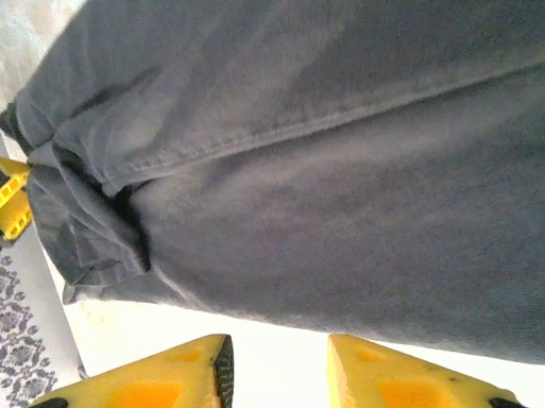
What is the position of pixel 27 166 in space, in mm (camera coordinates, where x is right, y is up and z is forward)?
(-246, 38, 417)

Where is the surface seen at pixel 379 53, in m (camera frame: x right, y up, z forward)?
(0.037, 0.052, 0.144)

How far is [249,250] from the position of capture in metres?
0.24

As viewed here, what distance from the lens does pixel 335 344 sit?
8.4 centimetres

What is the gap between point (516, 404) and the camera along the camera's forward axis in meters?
0.06

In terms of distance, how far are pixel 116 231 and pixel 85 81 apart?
0.354 ft

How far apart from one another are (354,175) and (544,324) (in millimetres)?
82

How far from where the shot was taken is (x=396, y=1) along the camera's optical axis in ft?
0.44

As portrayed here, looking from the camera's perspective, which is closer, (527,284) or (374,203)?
(527,284)

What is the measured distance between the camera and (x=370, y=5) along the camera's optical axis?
0.14 meters

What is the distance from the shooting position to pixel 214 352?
0.08 m

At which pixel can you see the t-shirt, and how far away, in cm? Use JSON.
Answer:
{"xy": [361, 150], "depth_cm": 16.2}

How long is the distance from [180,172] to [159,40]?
76 mm

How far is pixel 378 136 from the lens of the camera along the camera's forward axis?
0.507 feet

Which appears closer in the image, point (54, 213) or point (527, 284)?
point (527, 284)

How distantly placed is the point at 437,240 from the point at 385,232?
0.02 m

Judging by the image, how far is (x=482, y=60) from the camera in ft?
0.40

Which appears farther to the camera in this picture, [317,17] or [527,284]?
[317,17]
